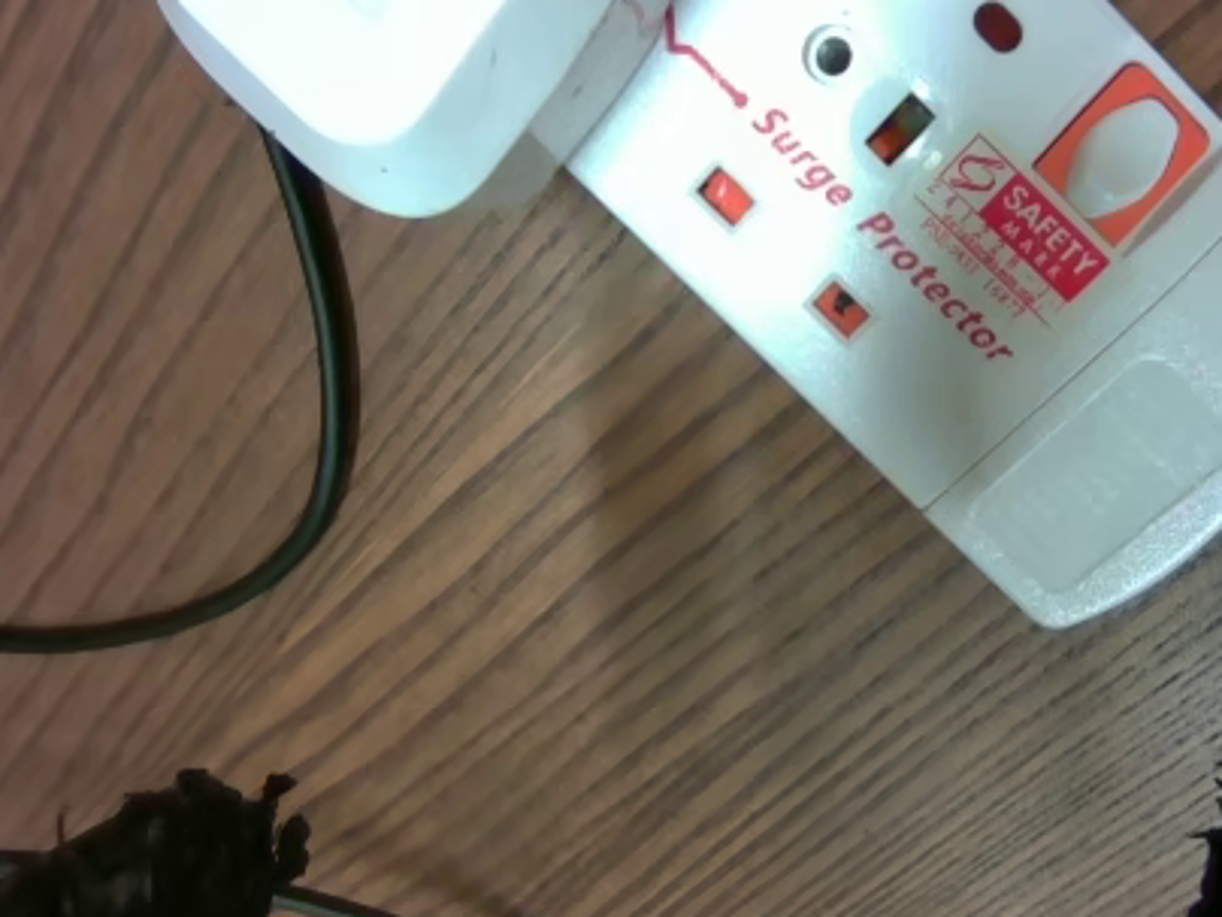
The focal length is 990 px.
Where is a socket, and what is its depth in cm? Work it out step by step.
Location: (999, 267)
Opposite edges: (805, 397), (1145, 44)
Size in pixels = √((1145 − 805)² + (397 − 44)²) = 490 px
Physical size ≈ 6.4 cm
Depth = focal length × physical size / size in pixels = 990 × 6.4 / 490 = 12.9 cm
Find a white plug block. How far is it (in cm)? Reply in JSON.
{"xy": [406, 55], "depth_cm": 10.3}
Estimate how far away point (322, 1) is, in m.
0.102
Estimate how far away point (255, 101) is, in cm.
11.1
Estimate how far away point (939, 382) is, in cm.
13.6
